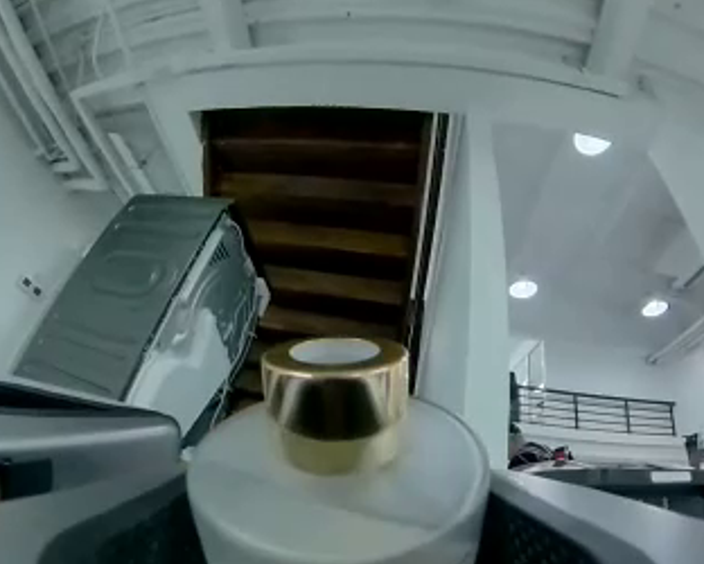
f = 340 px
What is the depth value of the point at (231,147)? It's roughly 1.76m from the lens.
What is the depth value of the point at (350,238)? It's roughly 1.83m from the lens.
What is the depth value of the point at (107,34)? It's roughly 1.45m from the lens.
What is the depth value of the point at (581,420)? It's roughly 4.78m from the lens.
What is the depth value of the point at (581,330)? It's roughly 5.42m from the lens.
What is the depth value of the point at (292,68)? It's roughly 1.33m from the lens.
